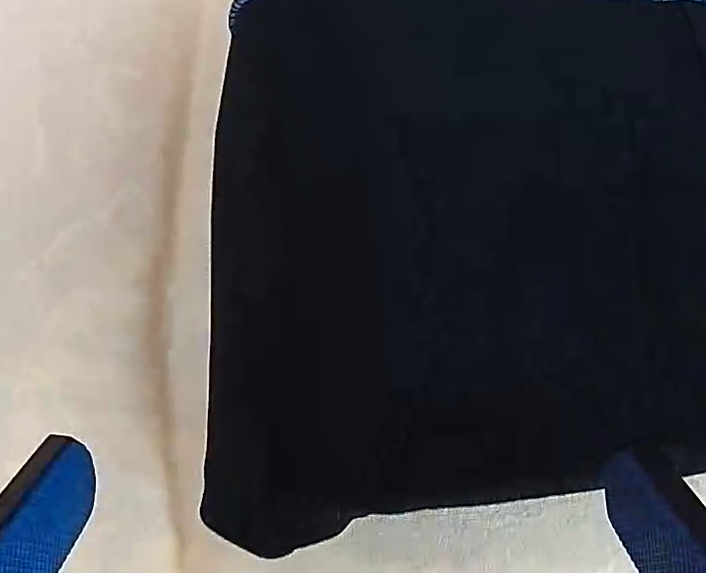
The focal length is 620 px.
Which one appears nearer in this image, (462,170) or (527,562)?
(462,170)

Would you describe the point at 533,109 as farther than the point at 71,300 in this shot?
No

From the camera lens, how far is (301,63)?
7.06 inches

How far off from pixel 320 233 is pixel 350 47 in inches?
2.32

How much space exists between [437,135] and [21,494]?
142 millimetres

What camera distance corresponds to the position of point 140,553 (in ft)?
0.812

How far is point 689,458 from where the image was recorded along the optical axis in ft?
0.517

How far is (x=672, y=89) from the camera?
6.93 inches

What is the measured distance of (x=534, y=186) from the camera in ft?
0.565

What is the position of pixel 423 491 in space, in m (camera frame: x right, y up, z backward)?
(0.019, -0.056, -0.162)

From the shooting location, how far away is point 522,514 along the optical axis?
226 millimetres

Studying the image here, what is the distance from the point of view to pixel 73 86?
269 millimetres

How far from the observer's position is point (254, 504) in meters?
0.169

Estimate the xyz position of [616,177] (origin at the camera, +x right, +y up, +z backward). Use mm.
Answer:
(79, 32, -172)

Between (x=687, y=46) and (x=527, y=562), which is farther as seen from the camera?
(x=527, y=562)

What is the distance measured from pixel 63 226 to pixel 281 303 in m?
0.146

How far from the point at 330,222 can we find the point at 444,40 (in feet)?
0.223
